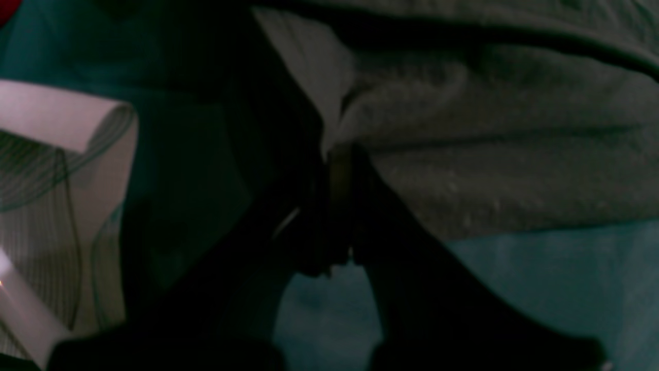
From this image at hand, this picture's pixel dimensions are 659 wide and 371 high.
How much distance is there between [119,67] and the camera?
0.330 ft

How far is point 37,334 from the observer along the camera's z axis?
0.103 metres

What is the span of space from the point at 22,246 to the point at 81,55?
7.4 centimetres

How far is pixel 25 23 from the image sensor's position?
9.5 centimetres

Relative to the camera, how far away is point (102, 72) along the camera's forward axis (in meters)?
0.100

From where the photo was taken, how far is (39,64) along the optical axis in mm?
96

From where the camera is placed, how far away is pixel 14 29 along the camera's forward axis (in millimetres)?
94

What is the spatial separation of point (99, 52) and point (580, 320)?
9.92 inches

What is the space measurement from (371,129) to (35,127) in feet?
0.364

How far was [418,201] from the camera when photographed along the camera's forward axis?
126mm

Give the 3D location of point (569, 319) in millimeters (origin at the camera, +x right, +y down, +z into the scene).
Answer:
(126, 70, 147)

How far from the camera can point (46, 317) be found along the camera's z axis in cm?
10.5

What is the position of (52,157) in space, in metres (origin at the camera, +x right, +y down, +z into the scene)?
(-0.097, -0.011, 0.094)

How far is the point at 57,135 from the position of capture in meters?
0.080

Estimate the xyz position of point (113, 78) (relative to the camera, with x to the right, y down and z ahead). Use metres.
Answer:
(-0.081, -0.040, 0.101)
